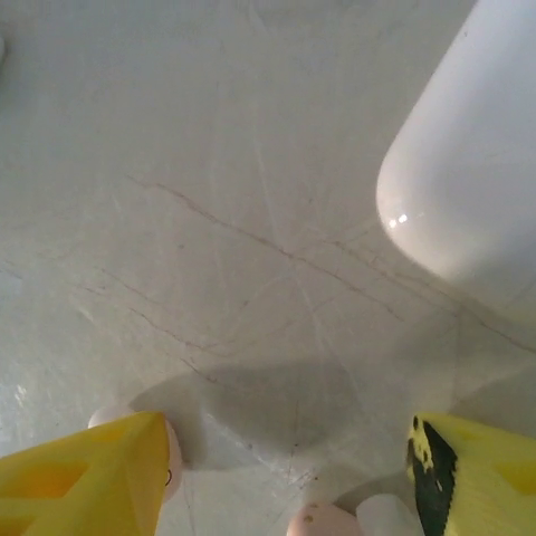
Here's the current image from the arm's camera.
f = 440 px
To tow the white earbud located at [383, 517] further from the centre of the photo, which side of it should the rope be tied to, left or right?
right
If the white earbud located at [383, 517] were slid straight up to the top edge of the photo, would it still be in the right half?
yes
